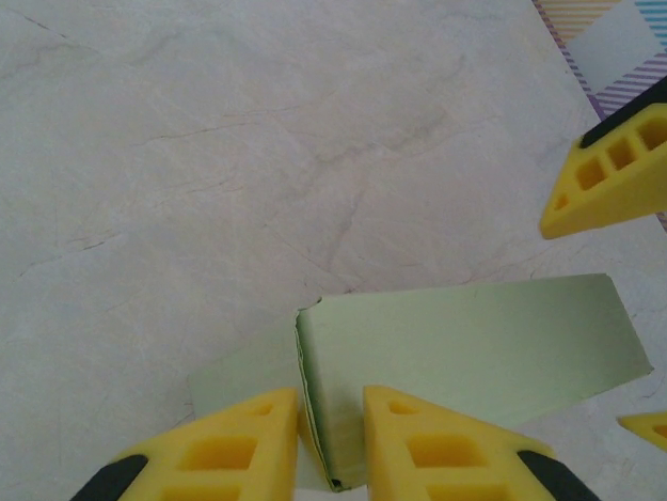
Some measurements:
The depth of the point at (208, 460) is 0.071 m.
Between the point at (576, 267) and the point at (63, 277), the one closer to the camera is the point at (63, 277).
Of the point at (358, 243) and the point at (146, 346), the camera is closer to the point at (146, 346).
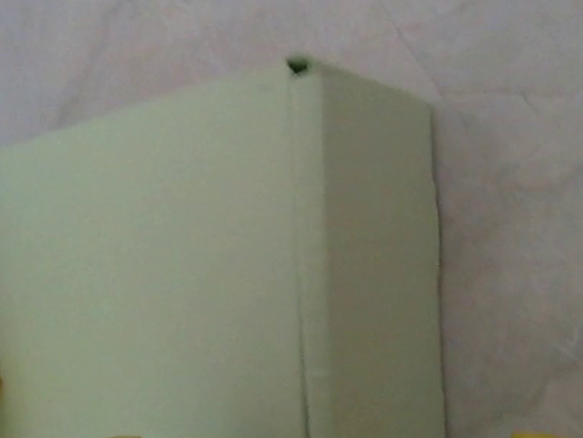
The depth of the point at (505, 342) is 0.112 m.
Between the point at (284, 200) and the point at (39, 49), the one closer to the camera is the point at (284, 200).
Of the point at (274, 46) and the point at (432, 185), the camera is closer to the point at (432, 185).
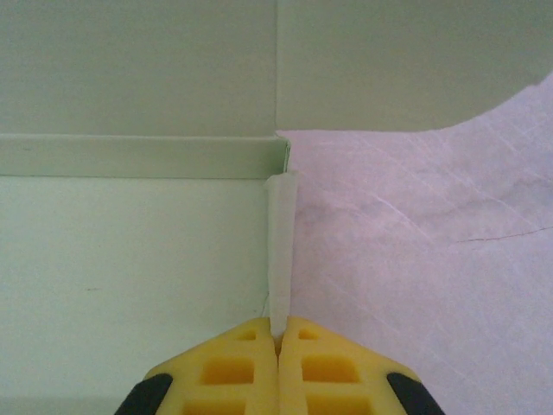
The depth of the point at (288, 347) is 0.073 m.
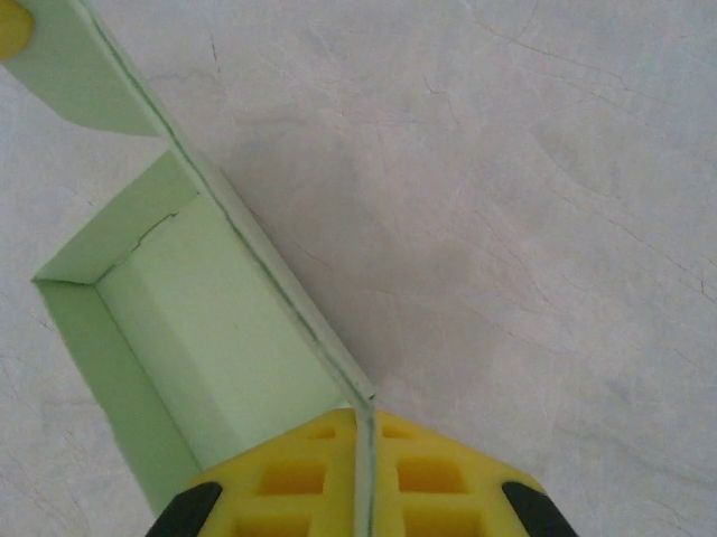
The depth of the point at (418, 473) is 0.072 m.
